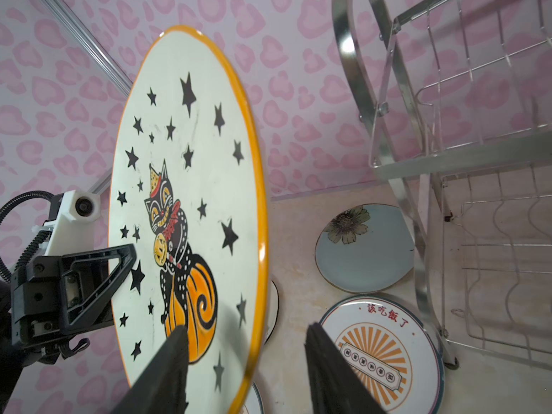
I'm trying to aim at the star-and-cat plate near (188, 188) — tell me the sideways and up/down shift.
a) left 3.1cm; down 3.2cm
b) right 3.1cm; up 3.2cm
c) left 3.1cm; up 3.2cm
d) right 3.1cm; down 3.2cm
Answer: c) left 3.1cm; up 3.2cm
